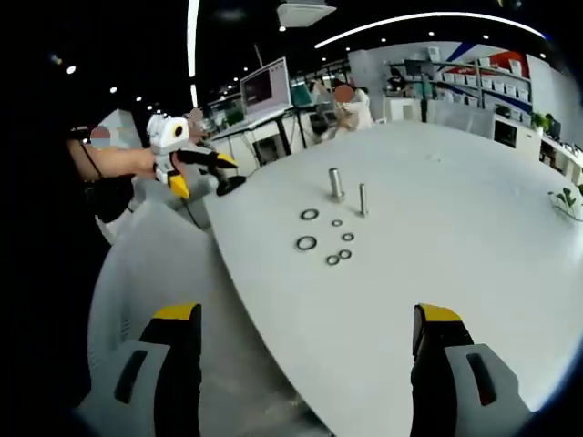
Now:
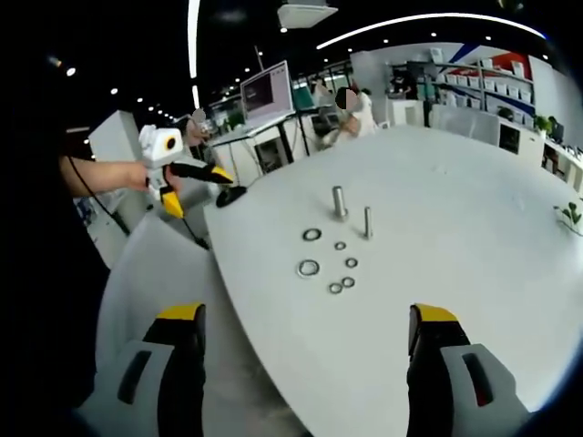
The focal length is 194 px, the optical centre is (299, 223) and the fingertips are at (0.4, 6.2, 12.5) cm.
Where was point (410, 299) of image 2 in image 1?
[408, 282]
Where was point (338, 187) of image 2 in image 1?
[334, 168]
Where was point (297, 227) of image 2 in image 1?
[295, 208]
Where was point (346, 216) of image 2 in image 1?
[343, 197]
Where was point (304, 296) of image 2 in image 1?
[302, 269]
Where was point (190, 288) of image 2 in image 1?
[190, 272]
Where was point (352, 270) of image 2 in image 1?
[349, 244]
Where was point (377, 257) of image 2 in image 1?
[373, 234]
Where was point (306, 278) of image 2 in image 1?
[303, 252]
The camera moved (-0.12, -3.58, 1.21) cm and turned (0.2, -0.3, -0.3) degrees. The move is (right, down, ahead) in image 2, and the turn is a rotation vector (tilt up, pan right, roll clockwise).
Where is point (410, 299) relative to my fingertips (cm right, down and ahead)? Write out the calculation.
In image 1: (408, 282)
Lens distortion: too large to triangulate
Estimated depth ≈ 20.3 cm
Right of the camera ≈ 14.1 cm
Down from the camera ≈ 9.7 cm
From the fingertips = (right, down, depth) - fingertips = (14.1, 9.7, 20.3) - (0.4, 6.2, 12.5) = (13.7, 3.5, 7.8) cm
If I closed now, would that point be between the fingertips? no
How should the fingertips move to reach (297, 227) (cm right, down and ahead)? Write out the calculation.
In image 1: (295, 208)
Lens distortion: small
With the camera's turn undone = (295, 208) rotated by (-0.2, 0.3, 0.3) degrees = (296, 209)
Shift in y = 209 - 227 = -18 px
Pixels from centre = 209 - 223 = -14 px
Depth = (focal length × move down - pixels from centre × move ahead) / shift = (194 × (-3.58) - (-14) × 1.21) / (-18) = (-694.52 - (-16.94)) / (-18) = -677.58 / (-18) = 37.6 cm
Right of the camera = (x - centre x) × depth / focal length = (297 - 299) × 37.6 / 194 = -0.4 cm
Down from the camera = (y - centre y) × depth / focal length = (227 - 223) × 37.6 / 194 = 0.8 cm
From the fingertips = (right, down, depth) - fingertips = (-0.4, 0.8, 37.6) - (0.4, 6.2, 12.5) = (-0.8, -5.4, 25.1) cm
If I closed now, would that point be between the fingertips? no
